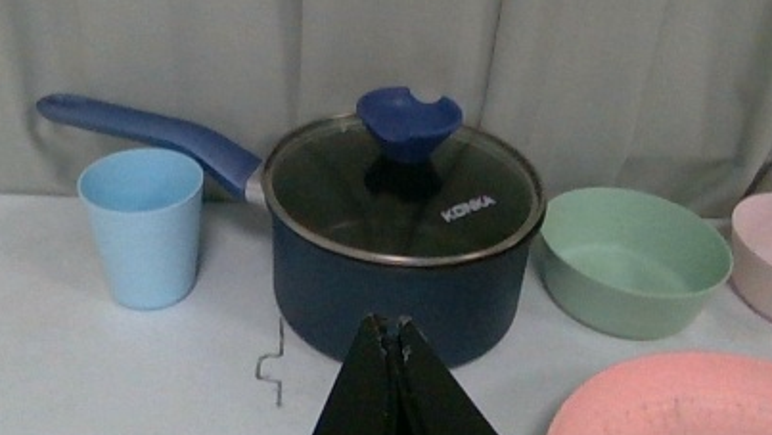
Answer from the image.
Which arrow key, left or right, moves a cursor on this image from the light blue cup toward the lid?
Right.
Nudging the light blue cup so it sits further from the image's vertical centre line means moving it which way, left or right?
Left.
